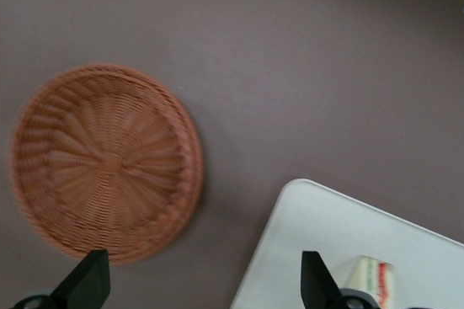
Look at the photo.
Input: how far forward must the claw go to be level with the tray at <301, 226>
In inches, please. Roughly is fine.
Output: 13
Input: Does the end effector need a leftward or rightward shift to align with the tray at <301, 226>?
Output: right
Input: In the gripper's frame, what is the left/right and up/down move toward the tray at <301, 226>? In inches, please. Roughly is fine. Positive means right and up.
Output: [5, -5]
